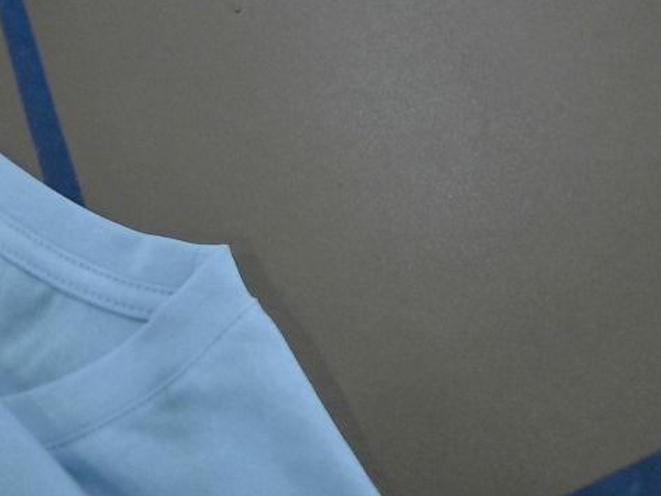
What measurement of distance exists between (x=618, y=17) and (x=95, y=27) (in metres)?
0.178

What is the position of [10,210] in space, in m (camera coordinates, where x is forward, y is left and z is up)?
(0.205, 0.100, 0.012)

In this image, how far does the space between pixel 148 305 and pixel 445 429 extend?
0.296 feet

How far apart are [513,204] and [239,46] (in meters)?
0.107

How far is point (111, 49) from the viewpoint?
22.8cm

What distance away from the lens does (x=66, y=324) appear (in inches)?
7.41

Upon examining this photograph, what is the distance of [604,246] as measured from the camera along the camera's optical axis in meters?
0.178

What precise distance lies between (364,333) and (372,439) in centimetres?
2.8

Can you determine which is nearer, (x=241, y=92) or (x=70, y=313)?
(x=70, y=313)

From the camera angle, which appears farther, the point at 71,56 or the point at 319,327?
the point at 71,56

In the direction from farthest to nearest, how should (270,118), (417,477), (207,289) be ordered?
(270,118)
(207,289)
(417,477)

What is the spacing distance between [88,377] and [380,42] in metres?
0.138

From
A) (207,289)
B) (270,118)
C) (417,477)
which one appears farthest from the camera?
(270,118)

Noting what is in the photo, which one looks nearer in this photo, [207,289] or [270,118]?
[207,289]

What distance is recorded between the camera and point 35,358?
0.609 feet

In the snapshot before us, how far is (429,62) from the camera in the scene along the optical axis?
21.0cm

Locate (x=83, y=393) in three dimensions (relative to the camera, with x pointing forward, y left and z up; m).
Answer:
(0.180, 0.068, -0.040)

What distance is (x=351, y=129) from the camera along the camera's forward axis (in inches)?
8.01

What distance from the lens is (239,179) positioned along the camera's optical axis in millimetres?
201

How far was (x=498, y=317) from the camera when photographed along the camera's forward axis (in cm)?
17.4

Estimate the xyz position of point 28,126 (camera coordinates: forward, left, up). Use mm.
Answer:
(219, 100, 40)

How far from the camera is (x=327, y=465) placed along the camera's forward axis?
6.49 inches

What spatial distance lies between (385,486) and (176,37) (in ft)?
0.534
